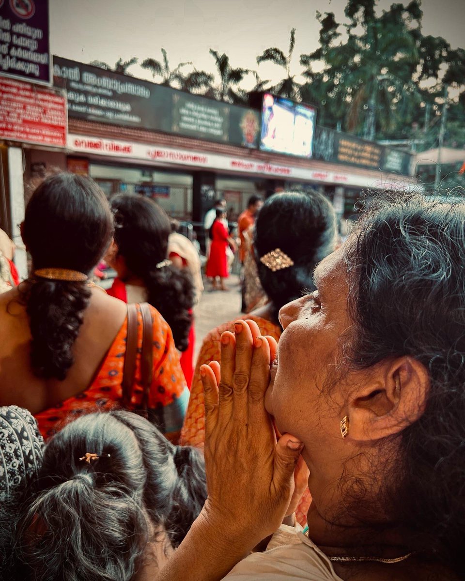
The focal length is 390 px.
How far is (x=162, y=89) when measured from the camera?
9.47 m

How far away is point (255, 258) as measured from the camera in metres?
1.80

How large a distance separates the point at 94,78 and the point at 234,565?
924 cm

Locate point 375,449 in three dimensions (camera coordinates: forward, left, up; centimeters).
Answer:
(63, -23, -26)

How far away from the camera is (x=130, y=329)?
150 centimetres

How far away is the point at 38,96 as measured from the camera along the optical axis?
4199mm

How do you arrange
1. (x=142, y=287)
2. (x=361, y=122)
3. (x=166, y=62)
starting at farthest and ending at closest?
(x=361, y=122)
(x=166, y=62)
(x=142, y=287)

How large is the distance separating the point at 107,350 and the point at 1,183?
147 inches

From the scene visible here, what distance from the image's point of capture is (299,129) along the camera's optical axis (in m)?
13.7

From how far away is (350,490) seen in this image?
668 mm

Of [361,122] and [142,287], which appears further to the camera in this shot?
[361,122]

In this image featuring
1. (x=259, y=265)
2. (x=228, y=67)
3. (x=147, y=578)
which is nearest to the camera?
(x=147, y=578)

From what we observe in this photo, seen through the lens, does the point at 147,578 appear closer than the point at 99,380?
Yes

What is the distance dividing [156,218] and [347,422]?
193cm

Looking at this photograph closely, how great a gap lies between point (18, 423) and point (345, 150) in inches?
680

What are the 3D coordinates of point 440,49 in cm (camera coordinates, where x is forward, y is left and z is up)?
(2017, -1085, 1257)

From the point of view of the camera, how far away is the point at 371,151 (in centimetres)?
1738

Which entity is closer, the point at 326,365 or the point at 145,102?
the point at 326,365

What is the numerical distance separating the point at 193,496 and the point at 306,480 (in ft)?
1.07

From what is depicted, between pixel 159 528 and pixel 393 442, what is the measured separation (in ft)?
2.16

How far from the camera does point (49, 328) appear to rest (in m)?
1.32

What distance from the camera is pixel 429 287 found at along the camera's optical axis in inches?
22.2

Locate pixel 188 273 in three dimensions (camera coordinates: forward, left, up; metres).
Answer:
(2.68, 0.30, 0.12)
